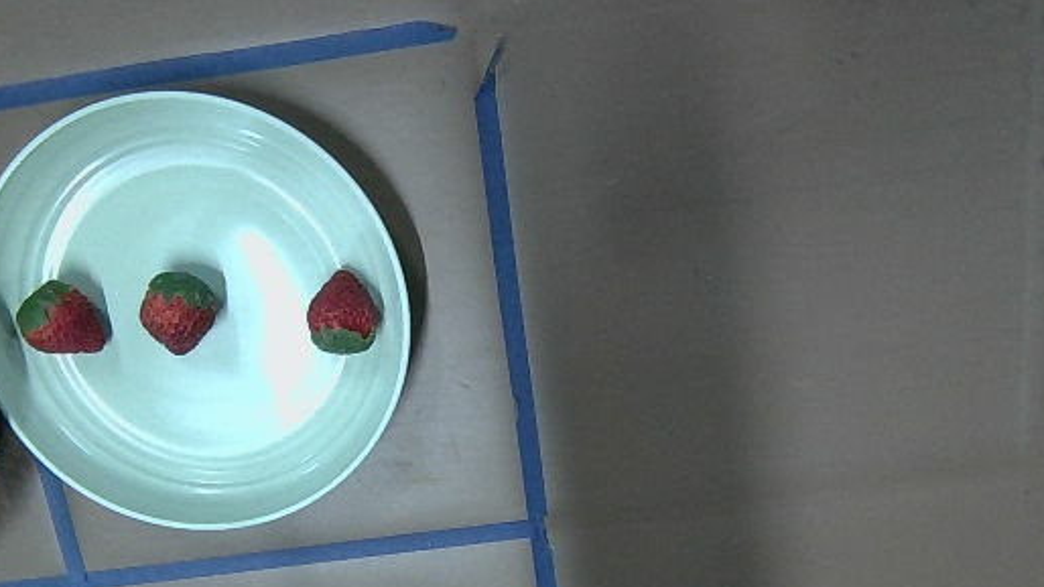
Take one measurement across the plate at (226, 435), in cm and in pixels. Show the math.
True size ≈ 19.7 cm
Edges: (188, 94), (188, 527)
Apparent size = 527 - 94 = 433 px
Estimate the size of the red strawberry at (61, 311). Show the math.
True size ≈ 3.0 cm
Edges: (61, 283), (61, 352)
Apparent size = 352 - 283 = 69 px
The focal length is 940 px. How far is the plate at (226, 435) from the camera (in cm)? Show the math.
Distance = focal length · true size / apparent size = 940 · 19.7 / 433 = 42.8 cm
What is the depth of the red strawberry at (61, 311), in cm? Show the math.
Distance = focal length · true size / apparent size = 940 · 3.0 / 69 = 40.9 cm
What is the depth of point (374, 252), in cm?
42.2
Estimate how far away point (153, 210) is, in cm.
42.4
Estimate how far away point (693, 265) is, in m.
0.431
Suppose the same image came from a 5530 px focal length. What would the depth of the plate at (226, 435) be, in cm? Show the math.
Distance = focal length · true size / apparent size = 5530 · 19.7 / 433 = 251.6 cm
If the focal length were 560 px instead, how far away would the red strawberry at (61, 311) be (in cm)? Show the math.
Distance = focal length · true size / apparent size = 560 · 3.0 / 69 = 24.3 cm
